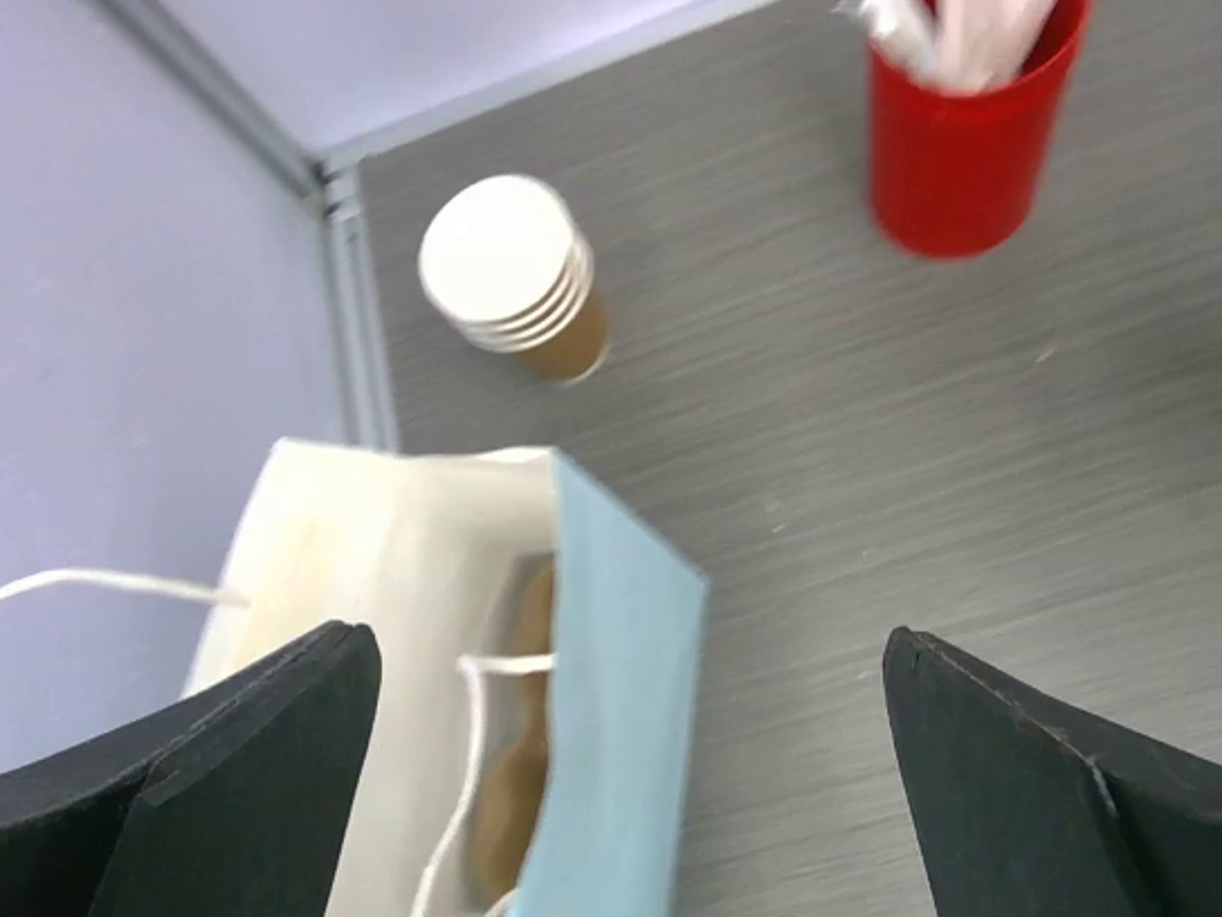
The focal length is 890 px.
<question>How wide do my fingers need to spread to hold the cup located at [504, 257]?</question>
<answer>9 centimetres</answer>
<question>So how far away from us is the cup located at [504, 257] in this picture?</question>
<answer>48 centimetres</answer>
